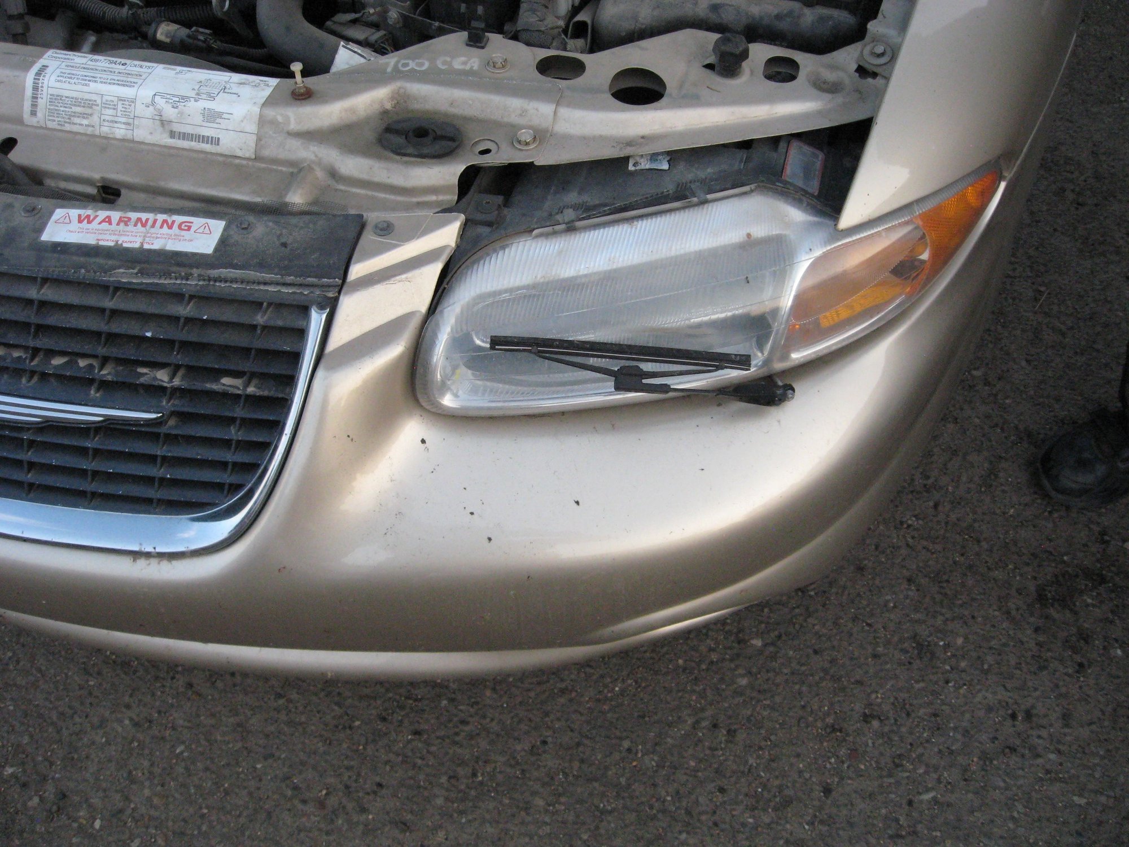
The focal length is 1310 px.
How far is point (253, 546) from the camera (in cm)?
122.6
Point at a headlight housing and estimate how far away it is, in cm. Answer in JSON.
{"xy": [682, 290], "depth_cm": 125.3}
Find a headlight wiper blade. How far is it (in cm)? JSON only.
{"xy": [650, 356], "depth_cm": 122.2}
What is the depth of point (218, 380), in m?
1.260
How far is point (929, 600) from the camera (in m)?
1.669
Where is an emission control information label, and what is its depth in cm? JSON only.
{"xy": [145, 101], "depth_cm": 146.1}
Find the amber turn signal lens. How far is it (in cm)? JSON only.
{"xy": [883, 270], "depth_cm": 126.2}
